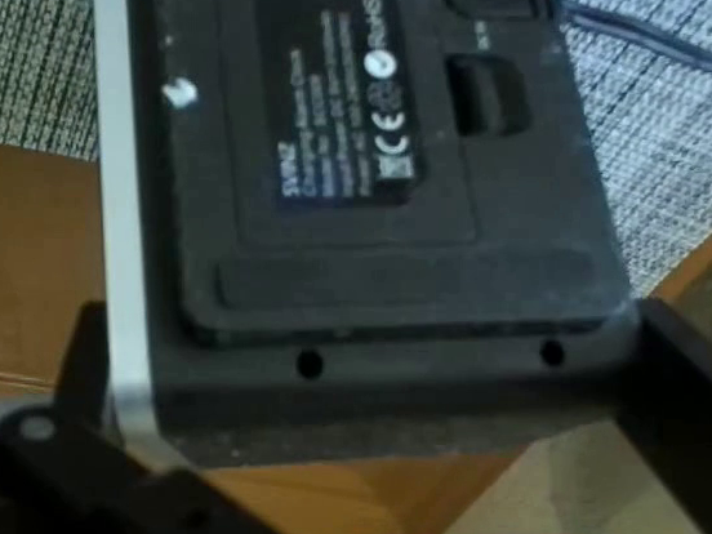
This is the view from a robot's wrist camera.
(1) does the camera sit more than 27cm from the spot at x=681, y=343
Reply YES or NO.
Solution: NO.
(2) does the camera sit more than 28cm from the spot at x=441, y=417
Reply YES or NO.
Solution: NO.
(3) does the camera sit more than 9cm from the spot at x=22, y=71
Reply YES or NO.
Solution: YES.
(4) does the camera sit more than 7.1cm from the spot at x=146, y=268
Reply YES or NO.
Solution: YES.
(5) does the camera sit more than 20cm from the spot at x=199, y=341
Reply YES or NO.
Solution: NO.
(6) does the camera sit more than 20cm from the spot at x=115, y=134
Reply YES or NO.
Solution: NO.
